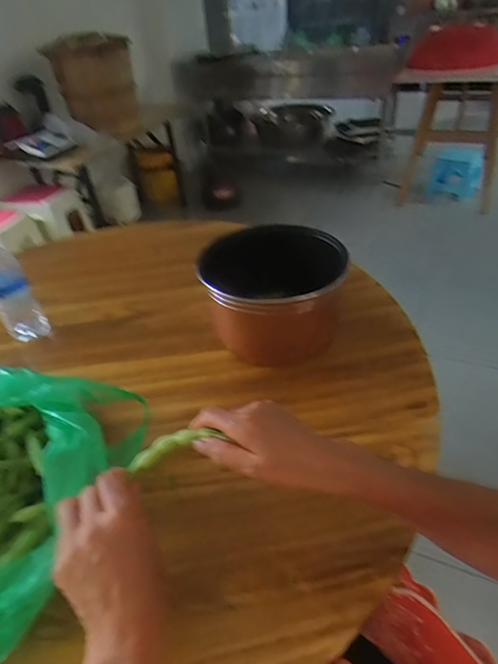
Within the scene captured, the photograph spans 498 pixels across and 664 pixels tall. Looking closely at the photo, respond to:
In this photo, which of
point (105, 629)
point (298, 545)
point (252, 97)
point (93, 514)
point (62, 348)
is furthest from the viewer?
point (252, 97)

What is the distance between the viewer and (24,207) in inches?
75.18

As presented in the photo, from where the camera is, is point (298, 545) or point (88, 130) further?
point (88, 130)

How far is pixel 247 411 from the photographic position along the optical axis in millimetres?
359

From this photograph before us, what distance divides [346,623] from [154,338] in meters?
0.516

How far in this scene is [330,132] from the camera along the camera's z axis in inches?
91.79

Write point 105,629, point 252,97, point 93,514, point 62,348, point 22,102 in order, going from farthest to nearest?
point 252,97
point 22,102
point 62,348
point 93,514
point 105,629

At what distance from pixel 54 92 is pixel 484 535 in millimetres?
2283

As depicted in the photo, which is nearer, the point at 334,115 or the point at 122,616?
the point at 122,616

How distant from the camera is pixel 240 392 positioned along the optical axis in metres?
0.623

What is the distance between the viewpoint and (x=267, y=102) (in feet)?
8.378

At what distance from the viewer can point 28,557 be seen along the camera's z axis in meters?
0.407

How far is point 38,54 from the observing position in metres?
1.793

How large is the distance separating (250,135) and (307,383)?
244.6 cm

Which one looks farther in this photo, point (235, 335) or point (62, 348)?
point (62, 348)

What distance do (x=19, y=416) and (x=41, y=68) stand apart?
6.277 ft

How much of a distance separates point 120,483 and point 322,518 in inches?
9.48

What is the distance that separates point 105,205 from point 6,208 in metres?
0.529

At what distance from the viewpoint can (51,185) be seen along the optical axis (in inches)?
81.86

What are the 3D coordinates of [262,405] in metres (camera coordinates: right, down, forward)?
(0.011, 0.062, 0.361)

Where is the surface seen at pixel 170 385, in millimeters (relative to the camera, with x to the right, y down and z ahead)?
(-120, 82, 650)

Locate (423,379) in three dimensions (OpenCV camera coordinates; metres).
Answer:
(0.250, 0.068, 0.608)

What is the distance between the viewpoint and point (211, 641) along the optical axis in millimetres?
388
